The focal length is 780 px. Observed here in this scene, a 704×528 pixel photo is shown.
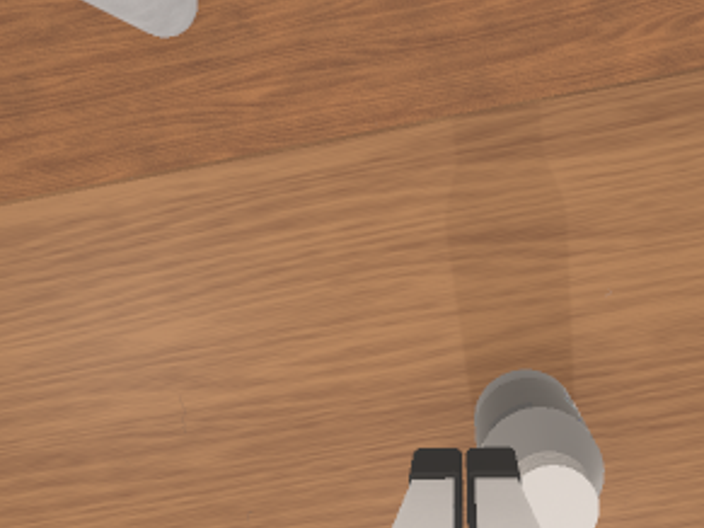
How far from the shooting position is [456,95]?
3.418ft

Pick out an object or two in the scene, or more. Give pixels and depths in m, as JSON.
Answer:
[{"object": "bottle", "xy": [545, 451], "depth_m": 0.251}]

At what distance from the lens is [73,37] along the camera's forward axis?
109.8cm

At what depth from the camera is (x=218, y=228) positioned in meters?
0.346

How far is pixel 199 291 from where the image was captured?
0.350 m

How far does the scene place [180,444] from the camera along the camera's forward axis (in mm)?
359

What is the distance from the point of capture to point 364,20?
3.438 ft

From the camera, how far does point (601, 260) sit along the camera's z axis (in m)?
0.327

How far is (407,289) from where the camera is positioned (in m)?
0.339
